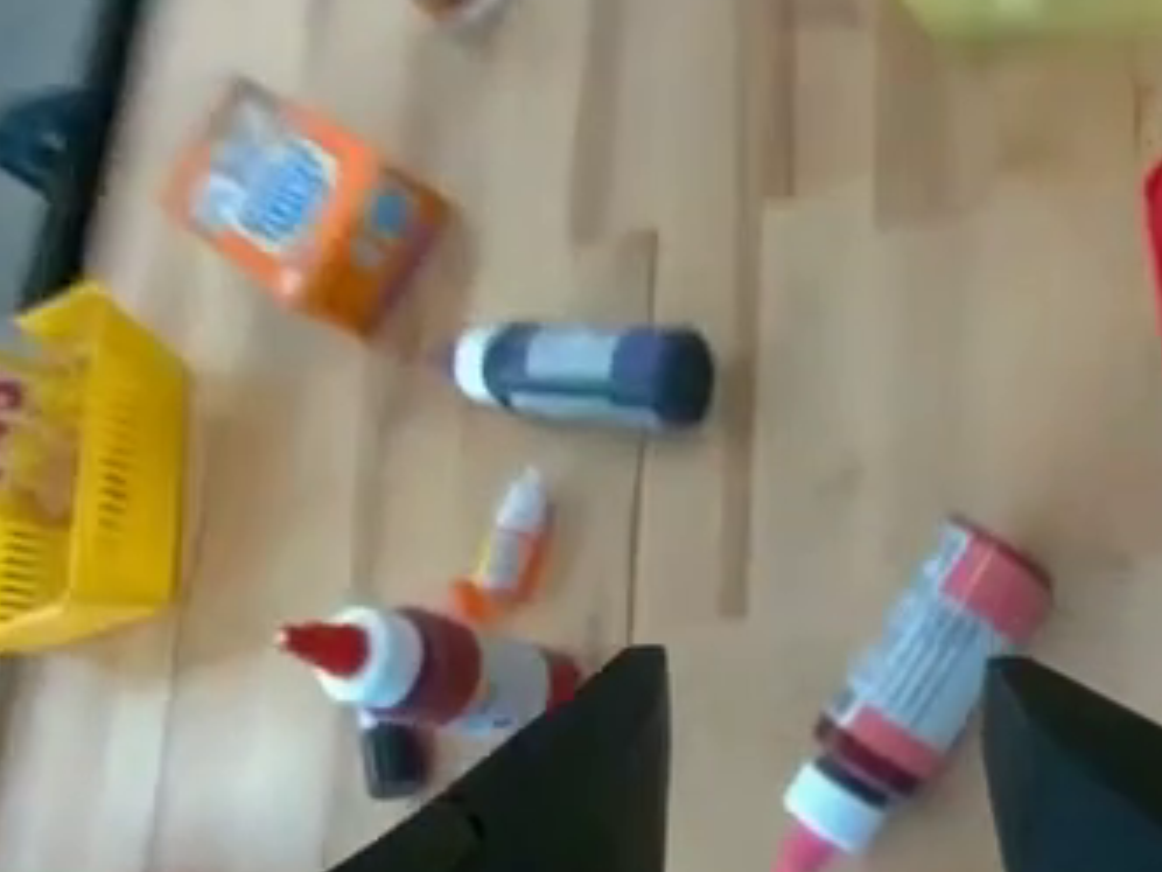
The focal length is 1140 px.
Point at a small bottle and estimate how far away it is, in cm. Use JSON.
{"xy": [624, 379], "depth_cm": 38.4}
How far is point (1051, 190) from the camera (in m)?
0.370
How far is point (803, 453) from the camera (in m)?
0.383
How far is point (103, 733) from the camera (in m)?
0.499
